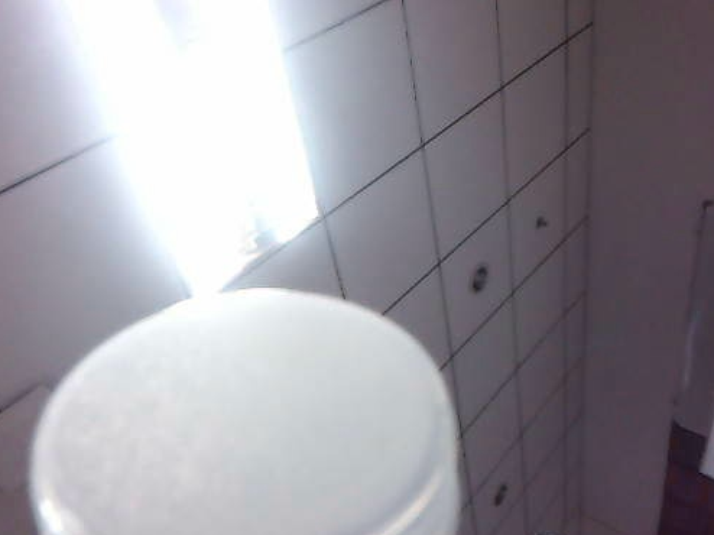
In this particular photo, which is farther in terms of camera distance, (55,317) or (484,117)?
(484,117)

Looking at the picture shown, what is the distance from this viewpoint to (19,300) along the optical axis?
5.004ft

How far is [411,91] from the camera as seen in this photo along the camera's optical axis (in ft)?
7.361

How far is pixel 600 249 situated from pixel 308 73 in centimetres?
215.3

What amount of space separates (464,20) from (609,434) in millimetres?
2843

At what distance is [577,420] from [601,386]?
0.346m

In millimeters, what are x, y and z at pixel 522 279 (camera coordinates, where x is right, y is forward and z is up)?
(796, 3175, -59)

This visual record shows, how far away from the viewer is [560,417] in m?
3.968

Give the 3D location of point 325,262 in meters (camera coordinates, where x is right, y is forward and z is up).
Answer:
(-0.105, 2.209, 0.017)

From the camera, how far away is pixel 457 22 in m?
2.295

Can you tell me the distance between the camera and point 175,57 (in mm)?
1604

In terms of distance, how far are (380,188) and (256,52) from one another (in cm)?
70.4

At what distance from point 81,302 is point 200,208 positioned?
1.280ft

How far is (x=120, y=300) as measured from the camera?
1.705 m

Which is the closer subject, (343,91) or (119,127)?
(119,127)

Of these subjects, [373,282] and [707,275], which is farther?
[707,275]

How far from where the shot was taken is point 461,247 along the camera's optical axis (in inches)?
107.92

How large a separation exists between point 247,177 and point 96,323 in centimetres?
56.9

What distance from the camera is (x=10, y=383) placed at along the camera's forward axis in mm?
1575

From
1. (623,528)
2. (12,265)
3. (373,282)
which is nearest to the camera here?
(12,265)

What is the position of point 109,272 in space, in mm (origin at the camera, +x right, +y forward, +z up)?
(-628, 1658, -13)

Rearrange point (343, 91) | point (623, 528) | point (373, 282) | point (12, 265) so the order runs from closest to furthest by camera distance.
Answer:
point (12, 265) → point (343, 91) → point (373, 282) → point (623, 528)

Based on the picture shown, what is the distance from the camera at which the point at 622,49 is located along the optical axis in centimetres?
290.0
